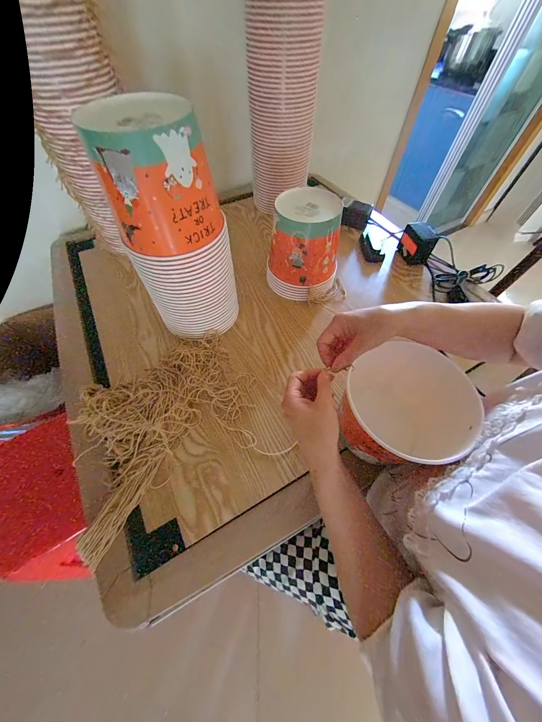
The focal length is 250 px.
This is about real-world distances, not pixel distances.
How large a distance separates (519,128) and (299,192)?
6.950ft

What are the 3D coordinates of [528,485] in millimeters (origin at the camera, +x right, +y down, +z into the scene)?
(199, 97, 192)

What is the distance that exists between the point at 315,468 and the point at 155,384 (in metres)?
0.30

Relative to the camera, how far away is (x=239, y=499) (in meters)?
0.36

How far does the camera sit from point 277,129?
77.7 cm

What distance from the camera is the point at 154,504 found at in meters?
0.35

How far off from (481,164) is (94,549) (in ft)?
8.64

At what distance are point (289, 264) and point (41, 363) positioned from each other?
840mm

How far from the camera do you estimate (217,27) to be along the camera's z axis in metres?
0.64

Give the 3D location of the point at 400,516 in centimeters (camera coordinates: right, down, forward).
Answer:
(15.5, 18.7, 29.6)

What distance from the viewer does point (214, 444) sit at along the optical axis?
400 mm

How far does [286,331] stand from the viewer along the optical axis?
0.53 meters

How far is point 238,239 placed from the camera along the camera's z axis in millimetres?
682

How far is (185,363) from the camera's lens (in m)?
0.46

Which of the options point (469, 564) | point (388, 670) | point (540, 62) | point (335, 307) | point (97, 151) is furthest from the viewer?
point (540, 62)

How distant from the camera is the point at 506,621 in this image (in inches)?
5.83

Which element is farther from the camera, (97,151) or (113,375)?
(113,375)

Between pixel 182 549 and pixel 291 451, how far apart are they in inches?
7.78

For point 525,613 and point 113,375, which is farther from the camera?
point 113,375

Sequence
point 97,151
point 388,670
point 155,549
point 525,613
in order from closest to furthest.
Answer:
point 525,613 → point 388,670 → point 97,151 → point 155,549

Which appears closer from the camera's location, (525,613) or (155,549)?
(525,613)

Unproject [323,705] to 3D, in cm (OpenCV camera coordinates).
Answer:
(8.3, 55.1, 39.5)

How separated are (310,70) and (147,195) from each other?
0.68m
